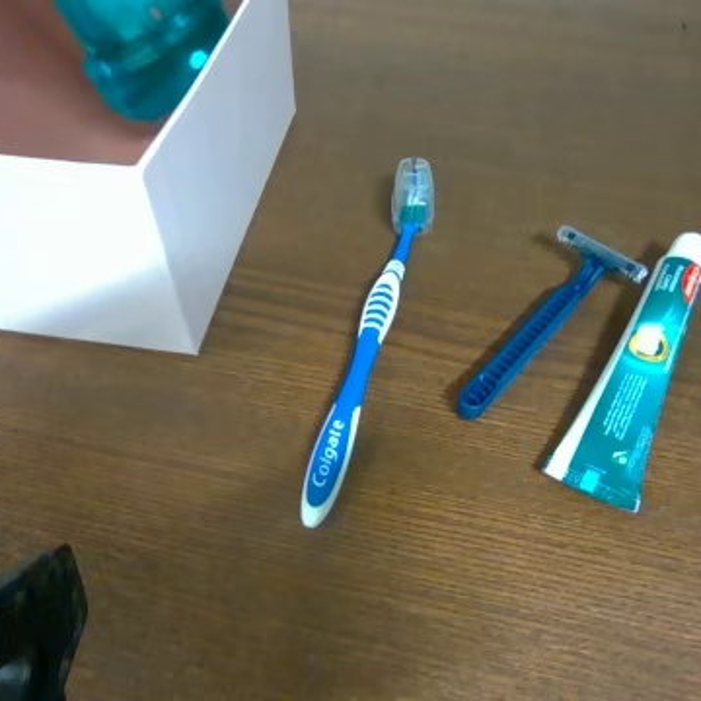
Of the two candidates, the toothbrush seen at (415, 182) and the blue-and-white toothpaste tube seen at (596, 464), the one nearest the TCP is the blue-and-white toothpaste tube.
The remaining forward travel before the fingers are even with the blue razor seen at (536, 332) is 179 mm.
The lateral move that lines the hand up with the blue razor seen at (536, 332) is 64 mm right.
